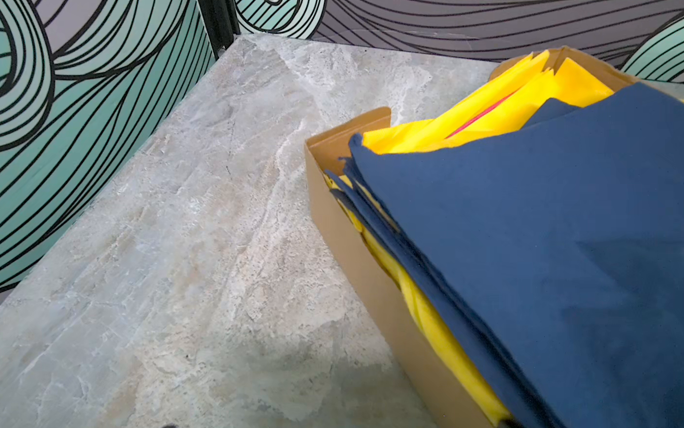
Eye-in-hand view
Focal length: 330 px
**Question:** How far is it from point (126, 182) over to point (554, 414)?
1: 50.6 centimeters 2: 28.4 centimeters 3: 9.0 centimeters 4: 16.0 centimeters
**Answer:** 2

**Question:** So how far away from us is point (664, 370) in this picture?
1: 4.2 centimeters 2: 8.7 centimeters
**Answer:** 2

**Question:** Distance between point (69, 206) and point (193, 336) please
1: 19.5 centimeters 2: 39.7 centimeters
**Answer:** 1

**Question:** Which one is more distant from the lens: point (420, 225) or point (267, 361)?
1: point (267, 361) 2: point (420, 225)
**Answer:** 1

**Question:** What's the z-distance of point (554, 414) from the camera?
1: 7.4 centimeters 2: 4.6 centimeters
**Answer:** 1

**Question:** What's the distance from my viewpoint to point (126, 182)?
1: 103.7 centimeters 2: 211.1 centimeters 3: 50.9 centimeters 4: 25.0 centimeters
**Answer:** 4

